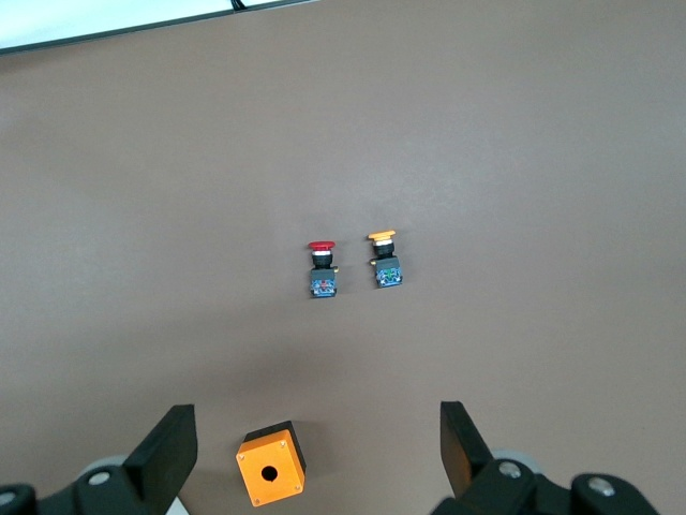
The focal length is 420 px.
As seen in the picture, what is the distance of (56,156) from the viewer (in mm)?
596

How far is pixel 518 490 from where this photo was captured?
0.096m

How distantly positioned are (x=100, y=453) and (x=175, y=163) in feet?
1.463

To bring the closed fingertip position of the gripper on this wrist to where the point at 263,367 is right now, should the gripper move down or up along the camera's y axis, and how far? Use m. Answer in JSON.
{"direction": "down", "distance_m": 0.100}

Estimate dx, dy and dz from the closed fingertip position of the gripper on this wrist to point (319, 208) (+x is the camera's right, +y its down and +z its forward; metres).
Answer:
(-0.026, -0.133, 0.441)

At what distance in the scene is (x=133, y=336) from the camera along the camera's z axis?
0.608 metres

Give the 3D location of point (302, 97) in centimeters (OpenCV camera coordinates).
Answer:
(-6.2, -23.4, 59.7)

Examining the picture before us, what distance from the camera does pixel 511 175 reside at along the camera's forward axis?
1.986ft

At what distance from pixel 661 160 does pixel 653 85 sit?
11.0 cm

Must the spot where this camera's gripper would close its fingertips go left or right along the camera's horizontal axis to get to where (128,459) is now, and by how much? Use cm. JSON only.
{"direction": "left", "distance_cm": 4.9}

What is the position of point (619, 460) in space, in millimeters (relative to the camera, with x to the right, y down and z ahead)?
(417, 307, 626)

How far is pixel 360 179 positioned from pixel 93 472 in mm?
535

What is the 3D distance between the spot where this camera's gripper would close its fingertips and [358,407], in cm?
48.2

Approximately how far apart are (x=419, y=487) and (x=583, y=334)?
338mm

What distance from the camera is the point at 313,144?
601 mm

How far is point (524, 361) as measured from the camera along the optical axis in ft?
2.025

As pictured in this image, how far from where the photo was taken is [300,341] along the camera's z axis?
2.008 feet

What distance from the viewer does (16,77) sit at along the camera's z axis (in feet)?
1.937

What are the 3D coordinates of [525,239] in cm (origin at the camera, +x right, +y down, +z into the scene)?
(26.6, -2.9, 60.9)

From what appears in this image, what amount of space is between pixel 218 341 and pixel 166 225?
0.608 feet

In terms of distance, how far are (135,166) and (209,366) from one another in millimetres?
311

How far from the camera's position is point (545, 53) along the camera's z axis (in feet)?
1.958
